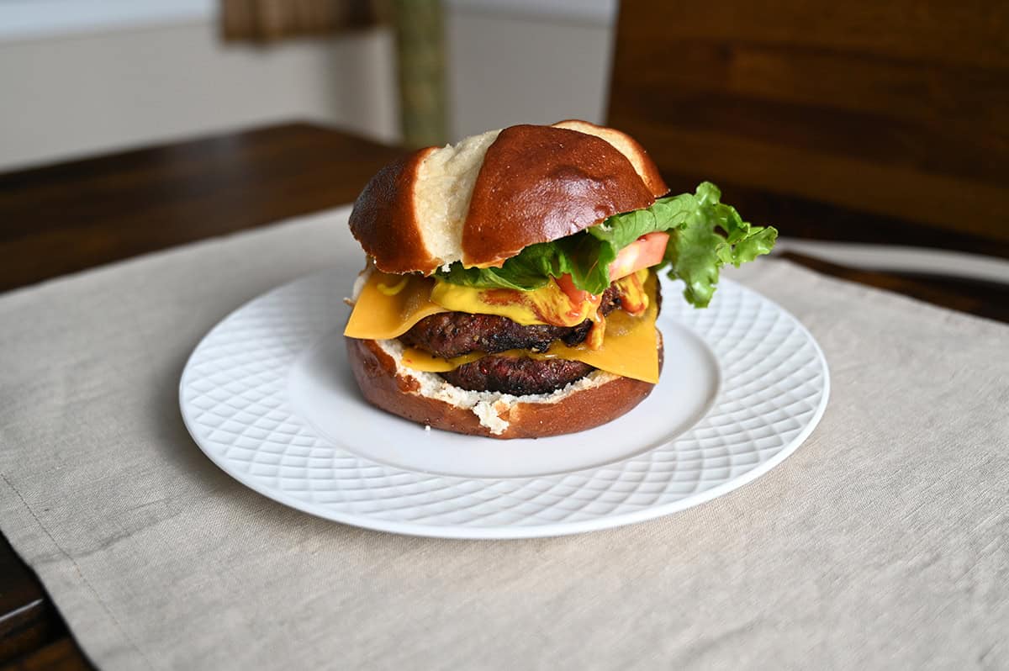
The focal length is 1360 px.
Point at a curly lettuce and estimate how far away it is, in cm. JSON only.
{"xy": [601, 245], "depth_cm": 46.0}
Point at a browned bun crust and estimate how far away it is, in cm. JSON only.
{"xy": [499, 196], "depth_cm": 45.3}
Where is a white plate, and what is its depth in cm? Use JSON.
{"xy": [483, 481], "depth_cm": 43.8}
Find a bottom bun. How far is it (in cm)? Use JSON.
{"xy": [488, 407], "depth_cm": 47.1}
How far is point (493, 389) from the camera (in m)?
0.484
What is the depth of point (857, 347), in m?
0.534
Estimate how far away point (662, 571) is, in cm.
40.2
